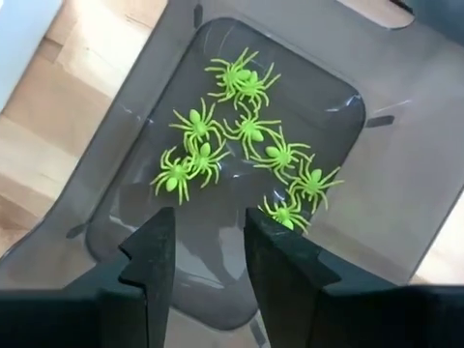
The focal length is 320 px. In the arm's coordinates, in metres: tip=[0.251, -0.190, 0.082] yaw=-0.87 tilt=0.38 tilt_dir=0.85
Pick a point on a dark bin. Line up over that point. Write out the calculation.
Dark bin: pixel (382, 184)
Spot straight below the gripper: (212, 205)
Offset right in the image ≈ 0.104 m
Offset up in the image ≈ 0.013 m
Image right, in the arm's axes = (cos(yaw), sin(yaw)) = (cos(-0.87), sin(-0.87)) = (0.645, -0.764)
Image up, in the arm's axes = (-sin(yaw), cos(yaw)) = (0.764, 0.645)
Move = offset right · image right + offset up · image up = 0.104 · (0.645, -0.764) + 0.013 · (0.764, 0.645) = (0.077, -0.071) m
Goal = tip + move = (0.251, -0.190) + (0.077, -0.071) = (0.328, -0.261) m
Distance to move = √(0.077² + (-0.071)²) = 0.105 m
Lined up already (within 0.02 m)? 0.105 ≥ 0.02, so no
